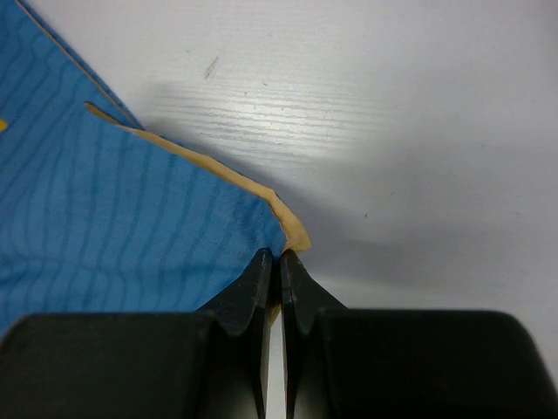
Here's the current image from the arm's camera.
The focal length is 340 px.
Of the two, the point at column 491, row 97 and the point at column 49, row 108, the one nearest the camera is the point at column 491, row 97.
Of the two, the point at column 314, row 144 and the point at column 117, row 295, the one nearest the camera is the point at column 314, row 144.
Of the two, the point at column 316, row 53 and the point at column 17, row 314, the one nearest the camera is the point at column 316, row 53.
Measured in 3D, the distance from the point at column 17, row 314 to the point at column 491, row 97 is 321 millimeters.
